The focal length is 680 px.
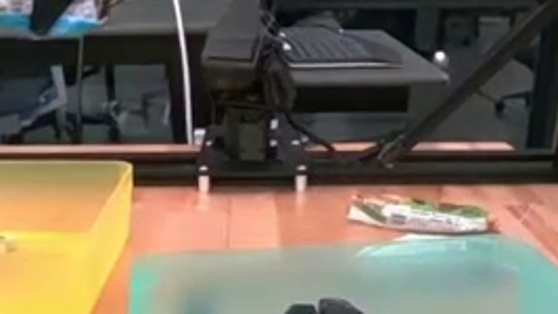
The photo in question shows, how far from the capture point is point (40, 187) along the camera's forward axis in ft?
2.048

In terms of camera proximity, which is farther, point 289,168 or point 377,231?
point 289,168

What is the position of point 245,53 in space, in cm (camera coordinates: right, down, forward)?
(-3.6, -10.6, 71.6)

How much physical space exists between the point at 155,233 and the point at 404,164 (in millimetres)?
315

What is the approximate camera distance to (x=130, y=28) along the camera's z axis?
105.8 cm

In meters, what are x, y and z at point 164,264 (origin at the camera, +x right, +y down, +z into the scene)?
(-0.072, 0.067, 0.413)

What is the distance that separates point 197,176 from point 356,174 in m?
0.182

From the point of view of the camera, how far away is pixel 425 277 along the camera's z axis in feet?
1.477

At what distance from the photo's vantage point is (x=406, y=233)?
0.638 metres

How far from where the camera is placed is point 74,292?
0.459 m

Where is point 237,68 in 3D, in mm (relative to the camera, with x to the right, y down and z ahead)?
(-45, -92, 719)

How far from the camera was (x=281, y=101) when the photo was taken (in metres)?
0.748

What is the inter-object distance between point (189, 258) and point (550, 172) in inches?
20.64

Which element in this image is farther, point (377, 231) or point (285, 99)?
point (285, 99)

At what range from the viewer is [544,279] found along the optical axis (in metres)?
0.420

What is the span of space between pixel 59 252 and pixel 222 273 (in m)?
0.112

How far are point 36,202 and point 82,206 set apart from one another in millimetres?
44

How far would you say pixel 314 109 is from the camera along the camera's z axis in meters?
1.086

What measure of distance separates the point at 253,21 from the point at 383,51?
1.959 feet

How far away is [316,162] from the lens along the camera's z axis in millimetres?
792
